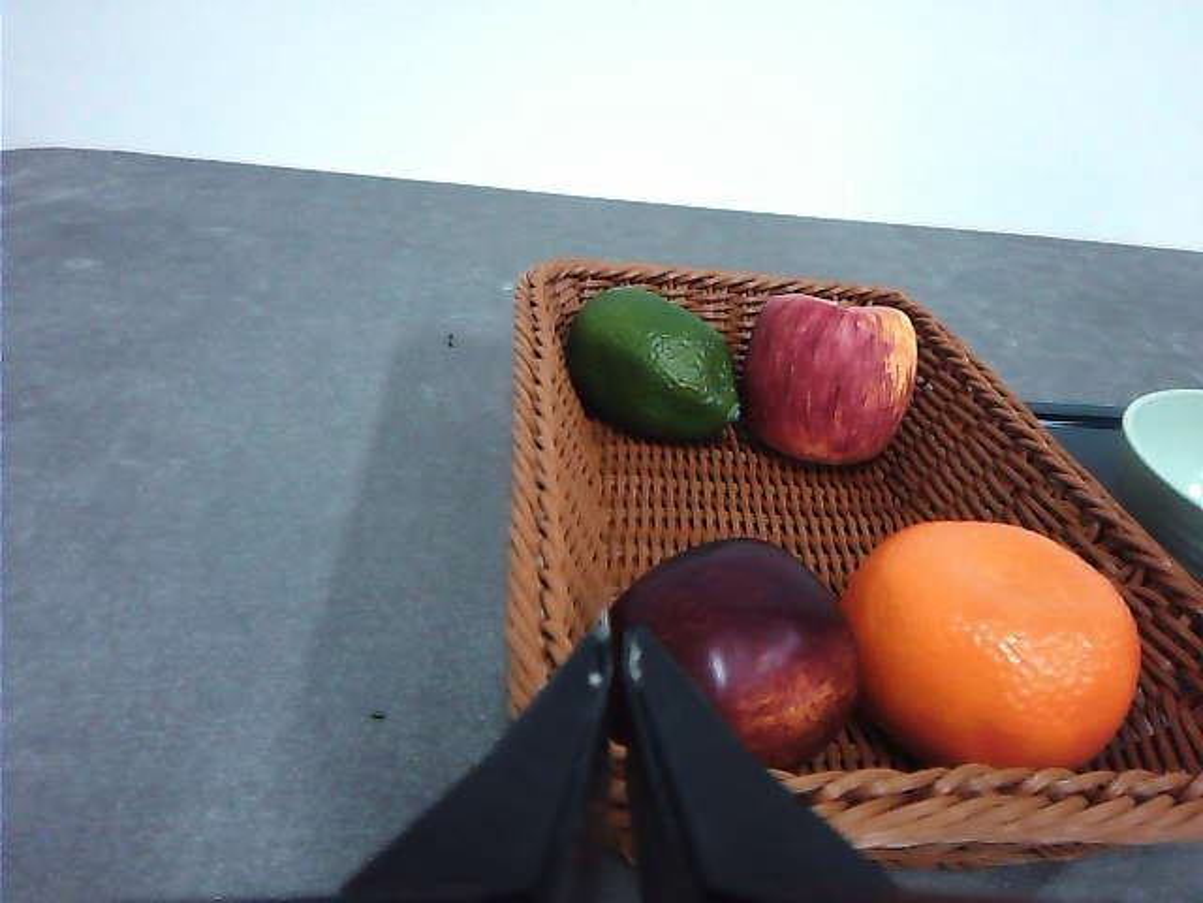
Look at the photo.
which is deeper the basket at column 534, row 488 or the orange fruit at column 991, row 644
basket
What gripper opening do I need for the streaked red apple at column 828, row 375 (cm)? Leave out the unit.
6.8
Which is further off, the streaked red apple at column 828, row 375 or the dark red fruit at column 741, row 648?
streaked red apple
